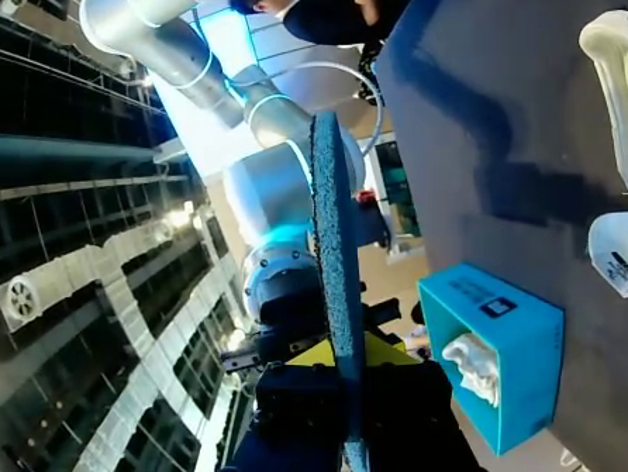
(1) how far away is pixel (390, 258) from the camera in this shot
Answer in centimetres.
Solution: 187 centimetres
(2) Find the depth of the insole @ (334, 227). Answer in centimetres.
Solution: 7 centimetres
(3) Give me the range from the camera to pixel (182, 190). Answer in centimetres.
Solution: 595 centimetres
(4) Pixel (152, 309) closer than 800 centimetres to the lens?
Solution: yep
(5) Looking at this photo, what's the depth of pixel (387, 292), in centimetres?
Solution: 261 centimetres
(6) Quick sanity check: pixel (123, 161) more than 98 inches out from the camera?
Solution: yep
